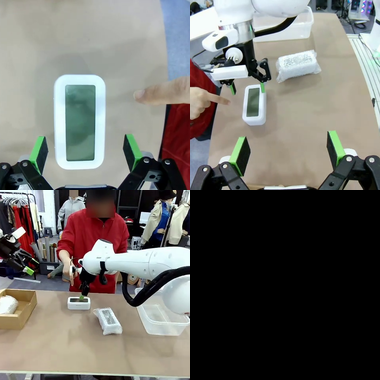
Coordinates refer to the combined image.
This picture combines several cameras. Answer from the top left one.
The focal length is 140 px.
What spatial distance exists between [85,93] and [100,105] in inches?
0.98

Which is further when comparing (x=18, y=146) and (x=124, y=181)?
(x=18, y=146)

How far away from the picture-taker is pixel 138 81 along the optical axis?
0.833 feet

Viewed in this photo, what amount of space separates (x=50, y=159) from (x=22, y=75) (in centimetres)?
15.4

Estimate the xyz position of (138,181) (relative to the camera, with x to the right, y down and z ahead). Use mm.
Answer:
(28, 53, 76)

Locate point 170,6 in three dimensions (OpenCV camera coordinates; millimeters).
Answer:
(921, -1041, 1320)

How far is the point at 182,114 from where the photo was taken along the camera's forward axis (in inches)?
16.17

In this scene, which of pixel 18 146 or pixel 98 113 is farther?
pixel 18 146

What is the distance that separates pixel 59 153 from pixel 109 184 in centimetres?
13.9

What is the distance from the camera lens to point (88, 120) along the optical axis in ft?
0.627

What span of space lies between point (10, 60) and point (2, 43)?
39 millimetres

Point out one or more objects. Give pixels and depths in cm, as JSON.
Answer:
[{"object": "bare clock", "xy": [79, 114], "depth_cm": 18.9}]

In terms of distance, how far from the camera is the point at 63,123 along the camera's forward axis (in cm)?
18.6

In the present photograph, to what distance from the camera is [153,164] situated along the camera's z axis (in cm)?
9.3

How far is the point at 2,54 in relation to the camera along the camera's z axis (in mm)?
210

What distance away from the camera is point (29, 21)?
0.716 feet

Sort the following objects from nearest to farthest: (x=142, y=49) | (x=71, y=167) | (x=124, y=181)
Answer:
1. (x=124, y=181)
2. (x=71, y=167)
3. (x=142, y=49)

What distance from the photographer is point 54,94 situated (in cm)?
18.5
